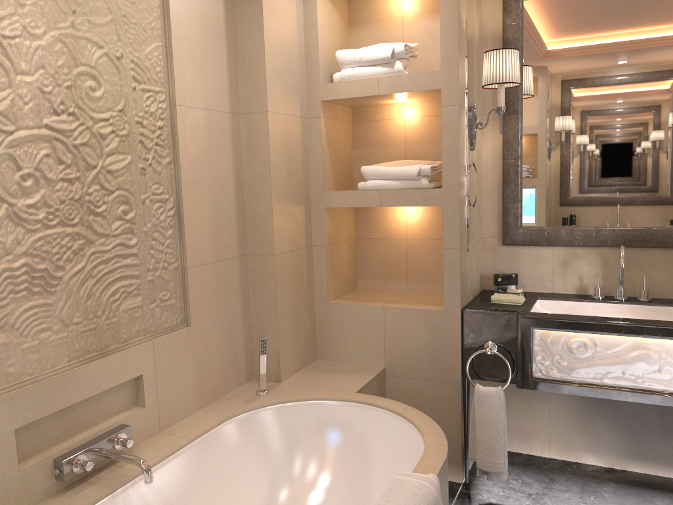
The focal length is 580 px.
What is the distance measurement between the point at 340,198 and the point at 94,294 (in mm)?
1310

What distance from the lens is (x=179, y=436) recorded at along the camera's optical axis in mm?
2174

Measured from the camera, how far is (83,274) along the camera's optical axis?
191 cm

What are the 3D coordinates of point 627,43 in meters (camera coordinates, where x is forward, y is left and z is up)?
(2.68, -1.34, 0.96)

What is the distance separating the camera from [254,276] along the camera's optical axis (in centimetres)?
271

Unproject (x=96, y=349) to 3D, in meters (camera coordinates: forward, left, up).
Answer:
(1.97, 0.81, -0.33)

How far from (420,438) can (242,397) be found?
32.8 inches

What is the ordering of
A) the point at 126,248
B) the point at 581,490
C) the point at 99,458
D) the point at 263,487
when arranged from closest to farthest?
1. the point at 99,458
2. the point at 126,248
3. the point at 263,487
4. the point at 581,490

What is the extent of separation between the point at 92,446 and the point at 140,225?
0.77 meters

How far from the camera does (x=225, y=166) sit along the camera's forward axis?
2.55 meters

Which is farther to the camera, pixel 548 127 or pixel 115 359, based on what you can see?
pixel 548 127

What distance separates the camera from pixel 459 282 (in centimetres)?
268

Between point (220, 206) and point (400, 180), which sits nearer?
point (220, 206)

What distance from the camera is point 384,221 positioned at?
10.5ft

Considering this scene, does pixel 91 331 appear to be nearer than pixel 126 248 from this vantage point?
Yes

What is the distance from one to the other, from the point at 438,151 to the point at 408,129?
0.67ft

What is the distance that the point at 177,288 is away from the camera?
2327mm

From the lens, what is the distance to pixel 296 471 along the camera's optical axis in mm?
2436

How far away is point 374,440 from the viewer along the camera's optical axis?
2.40 meters

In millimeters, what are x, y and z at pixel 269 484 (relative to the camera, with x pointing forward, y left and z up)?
(2373, 272, -943)

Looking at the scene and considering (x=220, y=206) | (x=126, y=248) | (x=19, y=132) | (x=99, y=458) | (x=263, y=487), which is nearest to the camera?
(x=19, y=132)

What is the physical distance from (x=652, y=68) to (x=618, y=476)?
1927mm

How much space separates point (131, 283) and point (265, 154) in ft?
2.81
